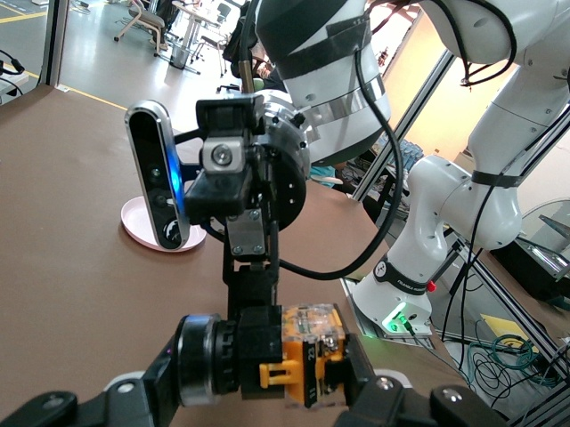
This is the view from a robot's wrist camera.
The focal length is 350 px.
please estimate depth for the point at <176, 270> Answer: 0.709 m
How far into the scene is the point at <69, 117>, counting from the camera? Answer: 1.031 m
In this picture, how far from the camera is the point at <217, 110>? Answer: 0.253 m
Which is nearer in depth, the point at <248, 289> or the point at <373, 260>? Answer: the point at <248, 289>
Distance from camera to the point at <3, 216>: does it exceed 0.3 m? Answer: yep
What's the distance to the point at <508, 304> from the camera position? Answer: 1.458 m
